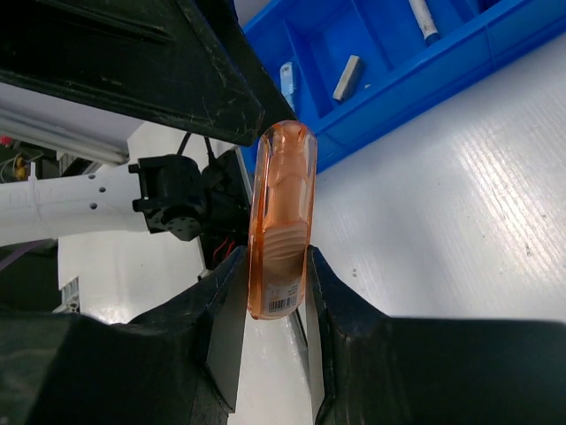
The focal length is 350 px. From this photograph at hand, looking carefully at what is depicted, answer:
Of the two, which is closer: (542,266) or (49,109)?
(542,266)

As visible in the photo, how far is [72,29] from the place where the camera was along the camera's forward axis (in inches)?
3.93

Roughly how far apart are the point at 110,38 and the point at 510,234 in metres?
0.322

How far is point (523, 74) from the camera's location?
316 mm

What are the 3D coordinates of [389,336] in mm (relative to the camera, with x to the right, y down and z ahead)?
(10, 12, 33)

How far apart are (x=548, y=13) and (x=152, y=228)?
1.387ft

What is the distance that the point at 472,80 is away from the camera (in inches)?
13.09

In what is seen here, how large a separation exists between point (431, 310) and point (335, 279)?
0.260m

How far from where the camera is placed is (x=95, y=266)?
715 millimetres

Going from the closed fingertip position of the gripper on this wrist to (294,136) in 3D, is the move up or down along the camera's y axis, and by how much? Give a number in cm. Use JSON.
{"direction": "up", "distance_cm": 4.5}

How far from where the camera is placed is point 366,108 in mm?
330

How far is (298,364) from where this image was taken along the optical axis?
391 mm

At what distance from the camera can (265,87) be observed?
186 mm

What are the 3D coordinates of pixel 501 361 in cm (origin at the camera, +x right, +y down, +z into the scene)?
(1.9, 1.4, 3.1)

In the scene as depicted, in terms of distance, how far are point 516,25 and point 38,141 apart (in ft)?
2.399

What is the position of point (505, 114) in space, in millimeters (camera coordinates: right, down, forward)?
(199, -88, 318)

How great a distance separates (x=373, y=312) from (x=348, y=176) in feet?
1.091

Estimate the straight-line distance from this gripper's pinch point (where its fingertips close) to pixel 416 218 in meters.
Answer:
0.240

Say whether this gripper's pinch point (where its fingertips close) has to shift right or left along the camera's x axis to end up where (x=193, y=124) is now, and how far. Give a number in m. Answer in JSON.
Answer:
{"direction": "left", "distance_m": 0.023}

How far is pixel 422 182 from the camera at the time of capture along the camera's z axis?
13.85 inches

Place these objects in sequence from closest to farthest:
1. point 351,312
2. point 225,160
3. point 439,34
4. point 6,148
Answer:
point 351,312 < point 439,34 < point 225,160 < point 6,148

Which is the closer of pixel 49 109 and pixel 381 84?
pixel 381 84

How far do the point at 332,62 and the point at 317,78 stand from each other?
3.4 cm

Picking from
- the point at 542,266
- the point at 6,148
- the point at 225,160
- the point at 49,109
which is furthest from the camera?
the point at 6,148

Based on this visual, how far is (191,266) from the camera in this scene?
1.770 feet

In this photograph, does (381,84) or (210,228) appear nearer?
(381,84)

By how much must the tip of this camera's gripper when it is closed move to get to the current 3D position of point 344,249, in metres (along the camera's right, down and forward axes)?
(0.066, 0.025, 0.241)
